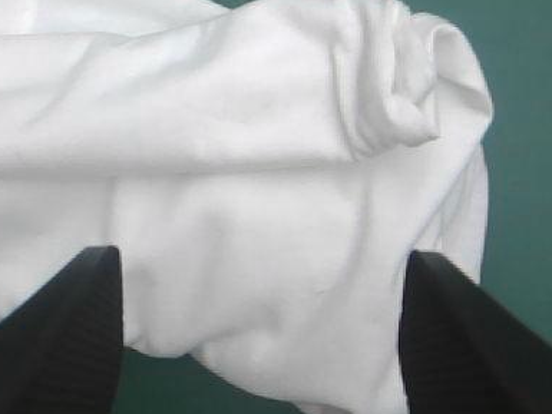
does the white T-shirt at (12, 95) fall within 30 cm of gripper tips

Yes.

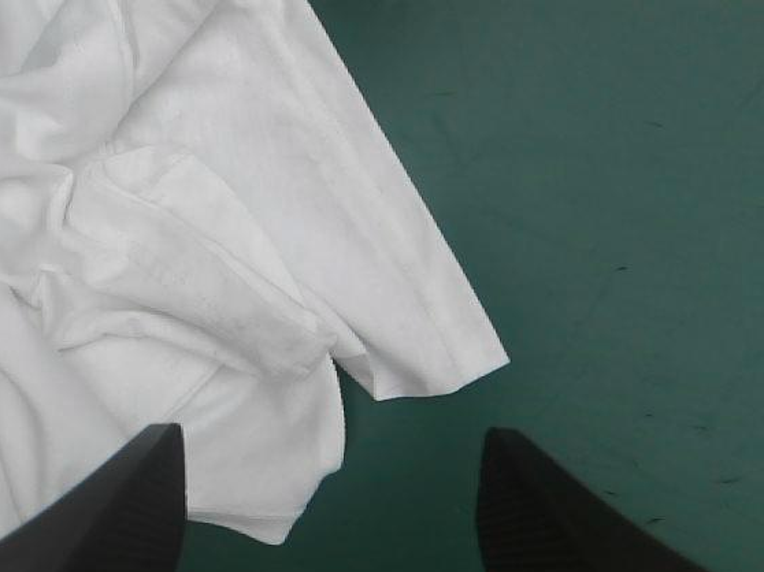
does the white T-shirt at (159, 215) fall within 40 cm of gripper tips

Yes.

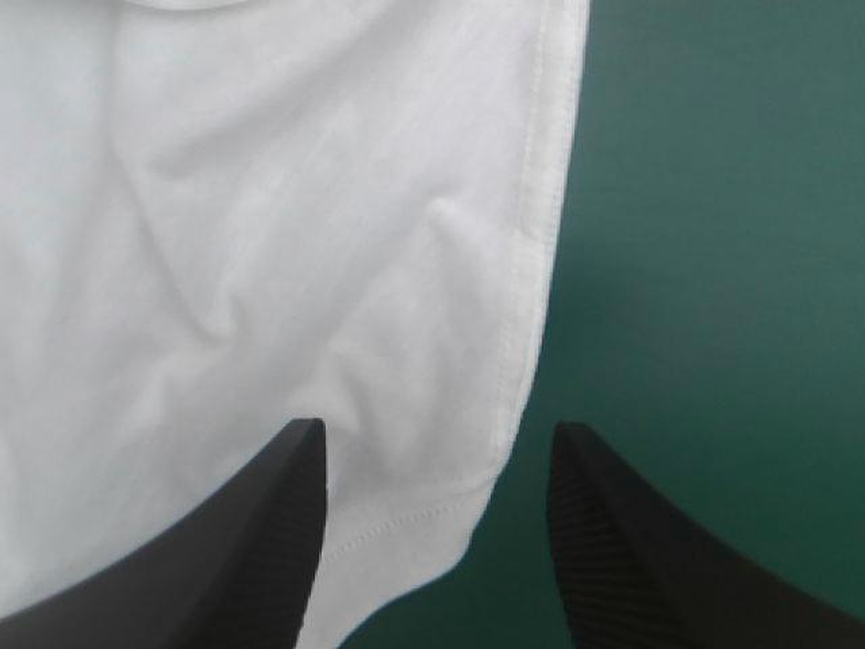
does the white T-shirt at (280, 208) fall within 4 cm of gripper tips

No.

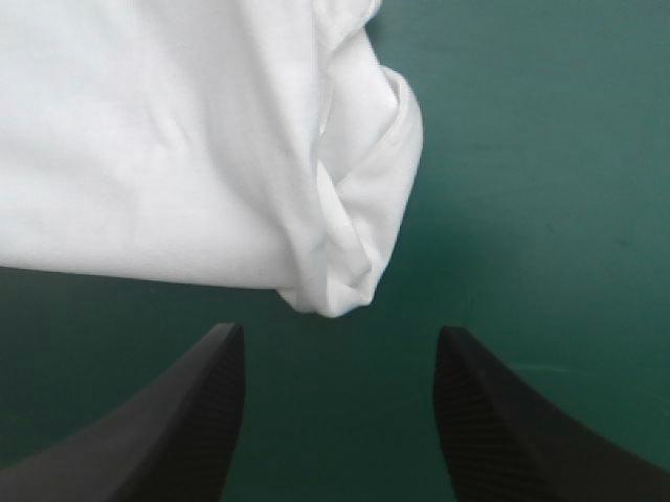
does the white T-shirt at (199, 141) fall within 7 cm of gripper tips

No.

